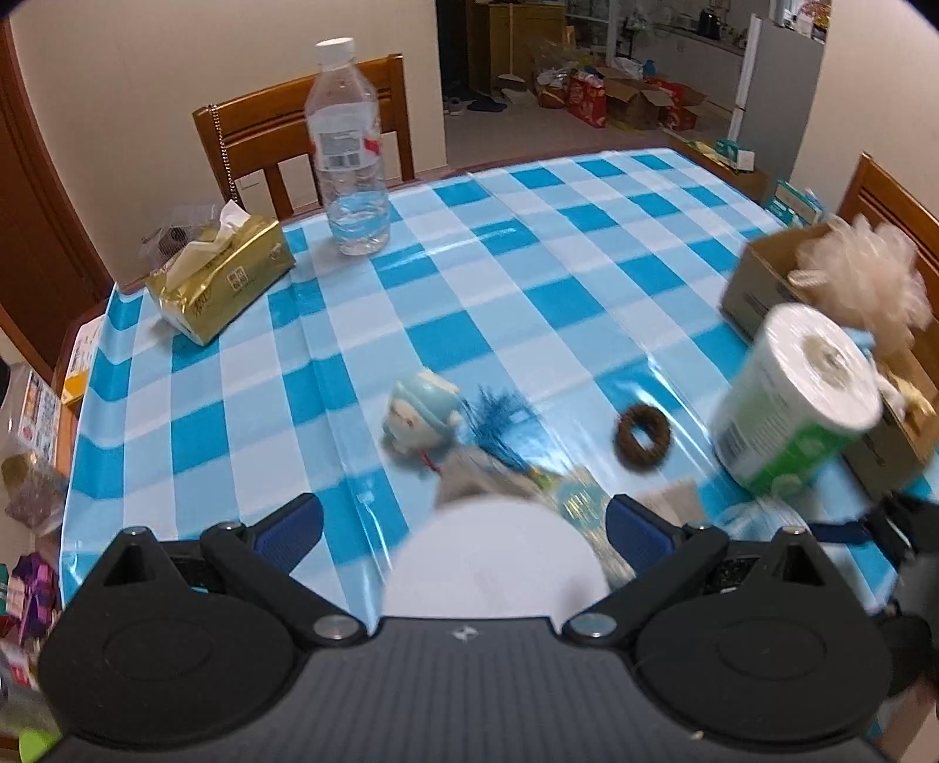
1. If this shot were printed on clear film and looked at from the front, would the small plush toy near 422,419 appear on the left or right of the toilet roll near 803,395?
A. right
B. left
B
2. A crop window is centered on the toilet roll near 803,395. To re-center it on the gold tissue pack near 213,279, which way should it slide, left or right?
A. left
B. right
A
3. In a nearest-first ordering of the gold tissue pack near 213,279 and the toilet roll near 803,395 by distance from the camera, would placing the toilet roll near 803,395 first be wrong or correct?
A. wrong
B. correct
B
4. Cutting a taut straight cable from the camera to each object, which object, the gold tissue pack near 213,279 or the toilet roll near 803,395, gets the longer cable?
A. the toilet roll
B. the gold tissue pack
B
